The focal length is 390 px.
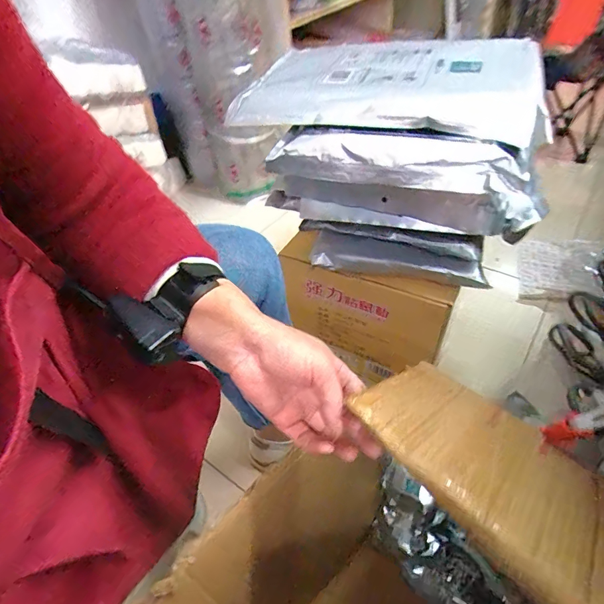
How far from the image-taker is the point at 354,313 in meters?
0.72

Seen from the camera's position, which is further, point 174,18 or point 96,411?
point 174,18

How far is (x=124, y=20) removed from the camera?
1302 millimetres

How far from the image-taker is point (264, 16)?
1235 millimetres

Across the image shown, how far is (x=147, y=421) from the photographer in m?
0.42

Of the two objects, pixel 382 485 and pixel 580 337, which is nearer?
pixel 580 337

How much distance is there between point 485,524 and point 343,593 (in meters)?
0.44

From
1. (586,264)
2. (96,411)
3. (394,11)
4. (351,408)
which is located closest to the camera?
(351,408)

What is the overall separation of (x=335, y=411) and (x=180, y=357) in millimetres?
196

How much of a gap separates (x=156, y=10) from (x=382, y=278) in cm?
117.8

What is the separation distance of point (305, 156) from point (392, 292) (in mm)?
276

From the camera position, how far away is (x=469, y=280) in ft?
1.92

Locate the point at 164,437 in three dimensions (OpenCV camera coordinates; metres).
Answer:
(-0.153, 0.150, 0.435)

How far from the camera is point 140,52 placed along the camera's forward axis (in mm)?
1346

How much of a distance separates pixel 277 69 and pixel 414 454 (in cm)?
62.8

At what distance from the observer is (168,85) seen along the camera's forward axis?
4.478ft

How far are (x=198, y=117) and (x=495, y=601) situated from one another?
1.45 metres

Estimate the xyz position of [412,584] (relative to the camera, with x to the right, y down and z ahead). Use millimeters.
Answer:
(156, 401, 559)

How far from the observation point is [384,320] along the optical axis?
690mm

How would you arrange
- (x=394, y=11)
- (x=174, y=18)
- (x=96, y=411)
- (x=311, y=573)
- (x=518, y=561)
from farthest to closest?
(x=394, y=11), (x=174, y=18), (x=311, y=573), (x=96, y=411), (x=518, y=561)

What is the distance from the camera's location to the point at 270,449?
671mm

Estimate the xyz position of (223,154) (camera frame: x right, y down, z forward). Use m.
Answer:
(-0.275, -0.520, 1.386)

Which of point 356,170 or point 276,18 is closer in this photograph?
point 356,170
